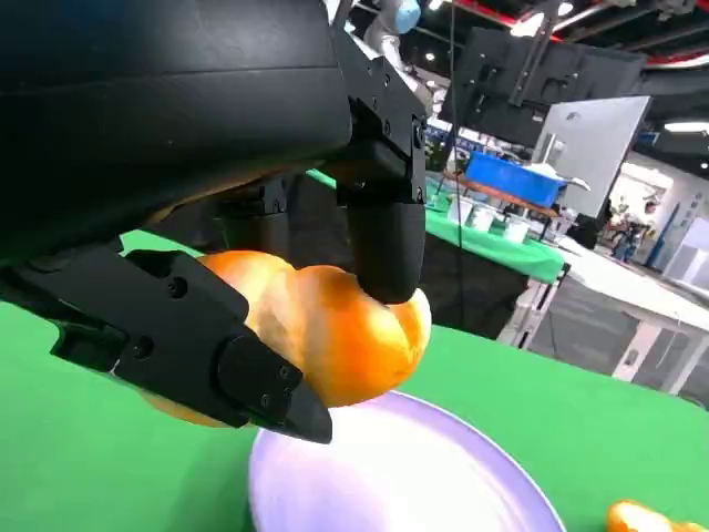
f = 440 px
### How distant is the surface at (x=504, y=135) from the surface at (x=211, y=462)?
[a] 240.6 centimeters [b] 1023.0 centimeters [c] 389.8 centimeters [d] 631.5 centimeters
a

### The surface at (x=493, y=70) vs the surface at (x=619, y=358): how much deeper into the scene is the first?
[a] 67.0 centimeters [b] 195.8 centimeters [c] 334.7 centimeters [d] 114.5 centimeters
d

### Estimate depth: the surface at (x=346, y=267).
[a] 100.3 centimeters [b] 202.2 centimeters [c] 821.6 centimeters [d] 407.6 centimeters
a

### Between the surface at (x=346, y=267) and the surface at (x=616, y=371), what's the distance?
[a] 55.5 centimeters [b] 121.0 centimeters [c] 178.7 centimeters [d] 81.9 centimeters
d

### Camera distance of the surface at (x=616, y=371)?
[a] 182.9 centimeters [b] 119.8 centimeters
b

